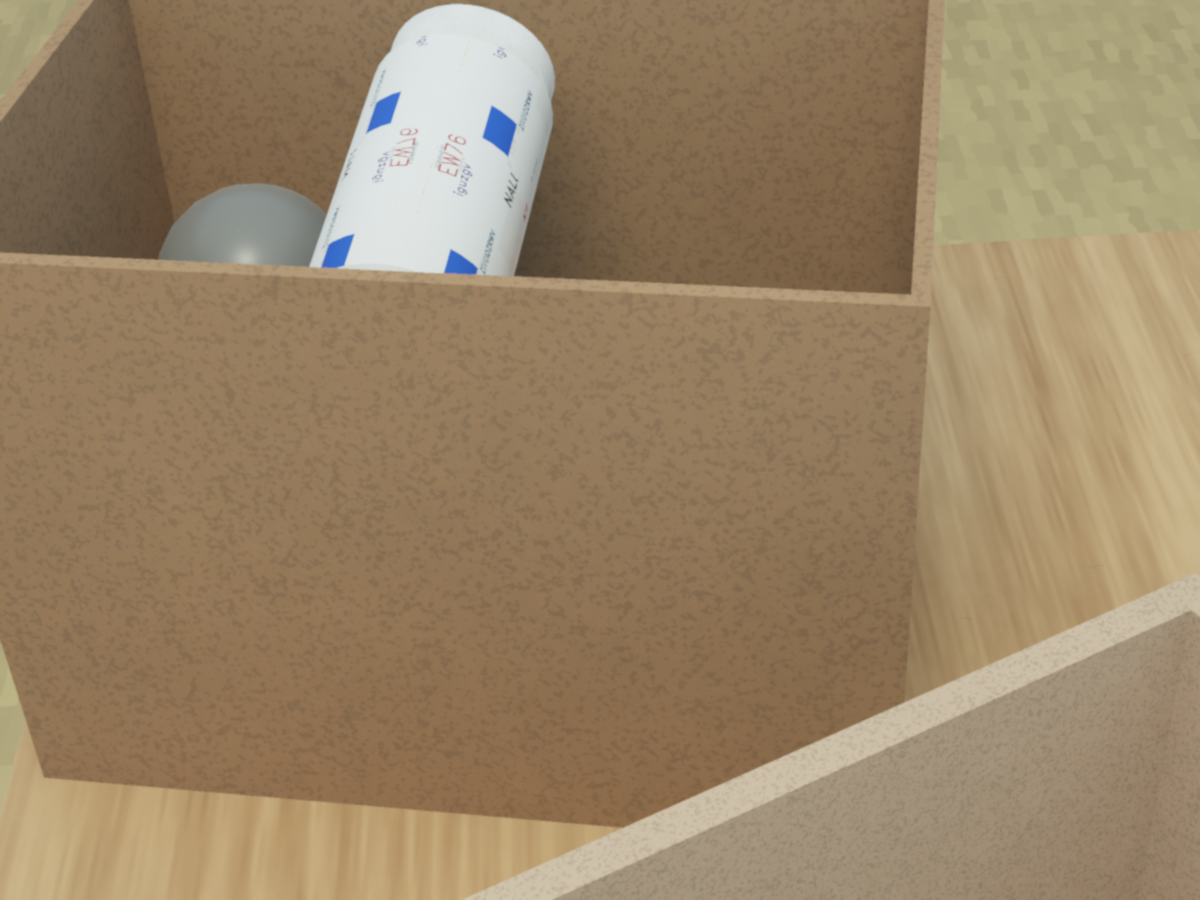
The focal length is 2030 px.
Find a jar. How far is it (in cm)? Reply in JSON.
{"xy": [445, 150], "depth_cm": 63.1}
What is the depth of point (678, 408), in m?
0.58
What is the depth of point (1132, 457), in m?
0.83
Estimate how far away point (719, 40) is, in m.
0.72
